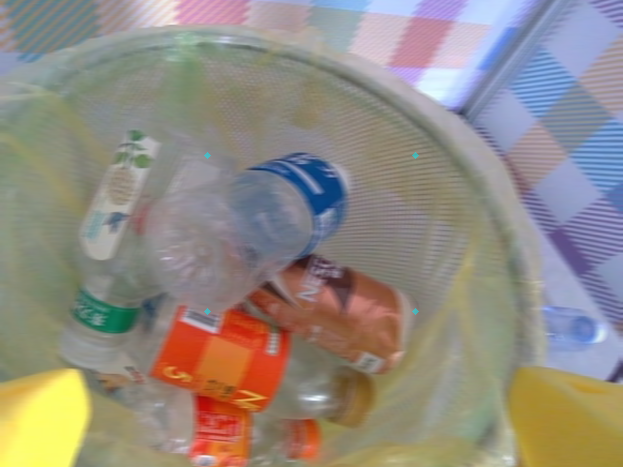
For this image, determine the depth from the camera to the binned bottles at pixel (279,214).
0.231 m
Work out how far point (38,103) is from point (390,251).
0.237 m
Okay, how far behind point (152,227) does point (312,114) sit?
0.082 m
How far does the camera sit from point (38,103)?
0.182 m
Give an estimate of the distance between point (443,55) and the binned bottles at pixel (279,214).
0.633 m
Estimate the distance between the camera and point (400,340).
0.264 m
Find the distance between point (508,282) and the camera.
0.219 m
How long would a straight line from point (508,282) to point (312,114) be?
0.169 m
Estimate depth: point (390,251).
0.317 m
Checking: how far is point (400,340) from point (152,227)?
0.162 m
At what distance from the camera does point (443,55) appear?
0.732 m
